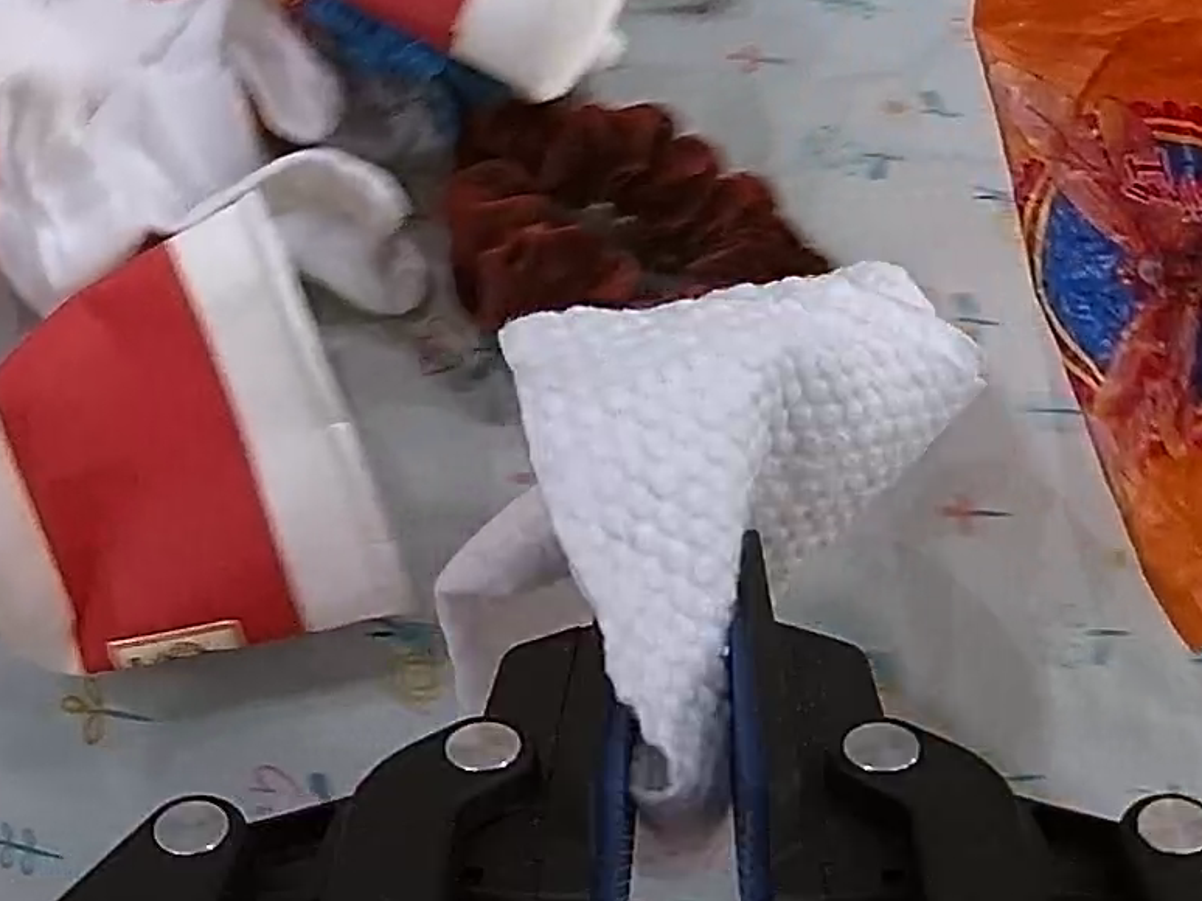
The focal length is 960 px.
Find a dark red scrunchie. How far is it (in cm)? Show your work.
Position in the image: (570, 205)
Edges: (447, 223), (753, 175)
Size in the image = sqrt((753 - 447)**2 + (223 - 175)**2) = 310 px
True size ~ 7.0 cm
Distance from the camera = focal length * true size / size in the image = 960 * 7.0 / 310 = 21.7 cm
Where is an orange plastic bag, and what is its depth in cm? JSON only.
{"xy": [1201, 219], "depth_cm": 17.0}
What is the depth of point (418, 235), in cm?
22.9
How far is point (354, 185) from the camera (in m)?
0.182
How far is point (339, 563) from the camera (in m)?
0.167
